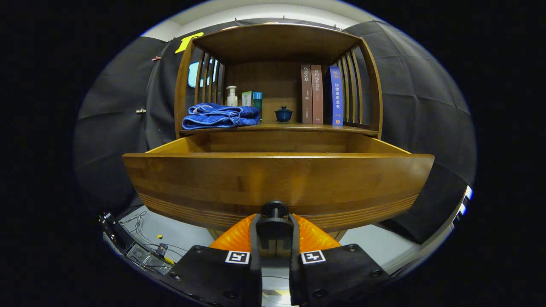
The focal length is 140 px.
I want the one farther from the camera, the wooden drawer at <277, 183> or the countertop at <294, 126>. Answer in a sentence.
Of the wooden drawer at <277, 183> and the countertop at <294, 126>, the one sitting further away is the countertop.

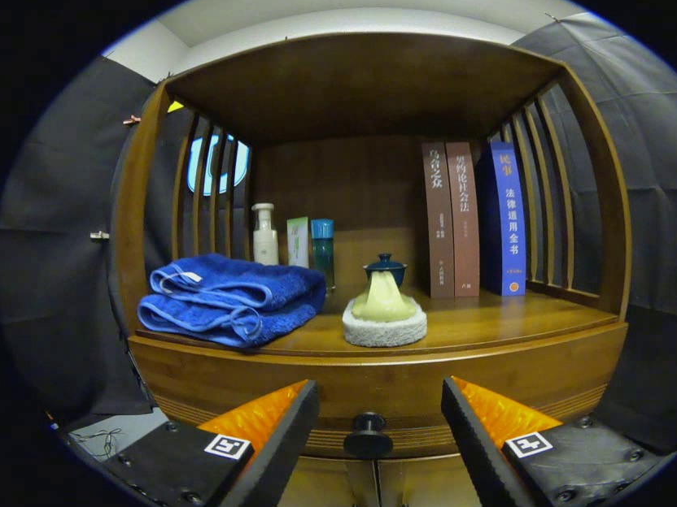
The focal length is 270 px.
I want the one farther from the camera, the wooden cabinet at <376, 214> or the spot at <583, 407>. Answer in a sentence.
Of the wooden cabinet at <376, 214> and the spot at <583, 407>, the one sitting further away is the wooden cabinet at <376, 214>.

